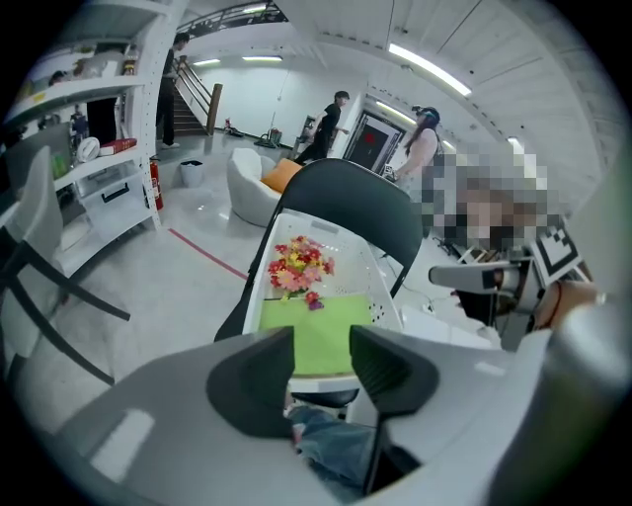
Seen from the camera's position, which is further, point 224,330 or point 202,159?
point 202,159

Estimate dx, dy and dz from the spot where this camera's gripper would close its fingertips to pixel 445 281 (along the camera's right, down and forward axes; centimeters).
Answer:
(14.4, -1.9, 4.0)

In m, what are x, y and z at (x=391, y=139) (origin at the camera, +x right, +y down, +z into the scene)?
(2.819, -4.552, 4.805)

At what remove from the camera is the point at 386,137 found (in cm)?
494.2

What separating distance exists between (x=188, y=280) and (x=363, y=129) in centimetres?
719.4

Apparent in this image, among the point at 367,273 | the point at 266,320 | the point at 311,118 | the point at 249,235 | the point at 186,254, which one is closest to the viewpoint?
the point at 266,320

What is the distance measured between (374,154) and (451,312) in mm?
6431

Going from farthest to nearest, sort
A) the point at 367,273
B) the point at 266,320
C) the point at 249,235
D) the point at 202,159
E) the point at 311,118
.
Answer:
the point at 311,118 > the point at 202,159 > the point at 249,235 > the point at 367,273 > the point at 266,320

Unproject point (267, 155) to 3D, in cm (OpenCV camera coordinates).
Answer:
(-113.2, -204.8, 270.3)

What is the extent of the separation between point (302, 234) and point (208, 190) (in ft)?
5.421

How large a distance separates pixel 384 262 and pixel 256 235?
136.0 cm

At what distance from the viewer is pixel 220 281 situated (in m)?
0.775

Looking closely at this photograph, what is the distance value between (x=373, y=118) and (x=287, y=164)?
5.713 metres

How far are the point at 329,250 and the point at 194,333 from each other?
2.438 ft

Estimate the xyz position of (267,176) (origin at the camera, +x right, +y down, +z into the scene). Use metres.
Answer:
(-0.529, -0.753, 1.321)

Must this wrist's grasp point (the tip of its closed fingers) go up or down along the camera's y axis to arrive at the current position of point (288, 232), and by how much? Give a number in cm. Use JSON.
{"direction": "up", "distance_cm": 10.8}

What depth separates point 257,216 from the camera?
1.153m

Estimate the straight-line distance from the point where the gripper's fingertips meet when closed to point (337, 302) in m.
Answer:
0.219

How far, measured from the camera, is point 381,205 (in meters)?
0.399

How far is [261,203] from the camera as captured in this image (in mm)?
1056

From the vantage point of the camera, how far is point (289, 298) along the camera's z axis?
326 millimetres

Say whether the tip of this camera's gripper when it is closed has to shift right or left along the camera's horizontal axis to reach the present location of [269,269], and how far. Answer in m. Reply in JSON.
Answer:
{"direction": "left", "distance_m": 0.116}

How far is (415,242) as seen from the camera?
0.403 m

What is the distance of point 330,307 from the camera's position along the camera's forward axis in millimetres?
312

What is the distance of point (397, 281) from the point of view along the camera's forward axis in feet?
1.423

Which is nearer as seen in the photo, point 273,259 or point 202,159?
point 273,259

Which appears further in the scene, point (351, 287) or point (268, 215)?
point (268, 215)
